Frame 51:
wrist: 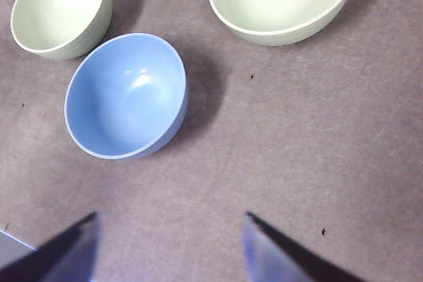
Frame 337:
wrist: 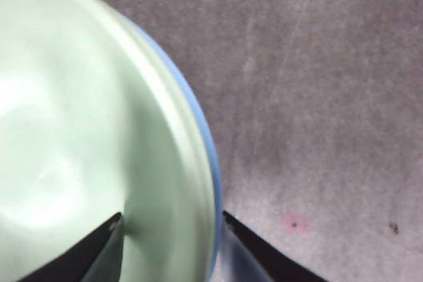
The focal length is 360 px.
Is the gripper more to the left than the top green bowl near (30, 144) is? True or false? False
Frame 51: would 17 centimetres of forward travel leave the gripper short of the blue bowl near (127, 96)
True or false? True
